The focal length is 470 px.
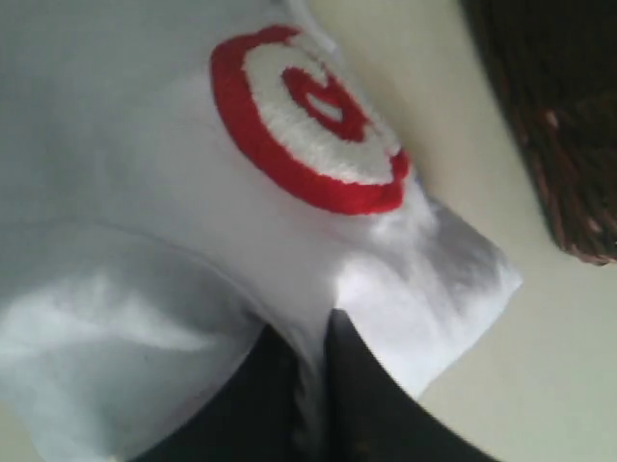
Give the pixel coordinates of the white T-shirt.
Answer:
(125, 173)

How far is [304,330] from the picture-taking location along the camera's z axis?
10.2 centimetres

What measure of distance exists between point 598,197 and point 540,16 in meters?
0.118

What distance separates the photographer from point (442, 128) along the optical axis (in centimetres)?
32.9

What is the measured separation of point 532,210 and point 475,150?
66 mm

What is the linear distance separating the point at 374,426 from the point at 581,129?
0.910ft

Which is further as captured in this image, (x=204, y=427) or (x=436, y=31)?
(x=436, y=31)

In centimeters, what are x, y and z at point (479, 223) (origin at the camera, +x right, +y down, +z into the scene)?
(12.3, 0.8, 34.1)

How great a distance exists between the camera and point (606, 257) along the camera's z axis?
0.326 m

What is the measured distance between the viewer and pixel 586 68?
0.263 meters

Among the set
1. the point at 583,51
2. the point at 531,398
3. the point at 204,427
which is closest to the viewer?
the point at 204,427

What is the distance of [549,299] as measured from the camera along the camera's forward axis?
36.2 centimetres

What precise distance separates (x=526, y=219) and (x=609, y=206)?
6.1 cm

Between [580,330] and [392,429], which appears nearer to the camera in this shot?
[392,429]

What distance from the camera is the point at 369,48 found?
30.8cm

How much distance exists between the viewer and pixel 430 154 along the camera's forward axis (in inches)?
12.86

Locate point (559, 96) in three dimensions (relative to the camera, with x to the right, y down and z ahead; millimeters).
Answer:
(151, -70, 287)

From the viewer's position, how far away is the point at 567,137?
29.8 cm
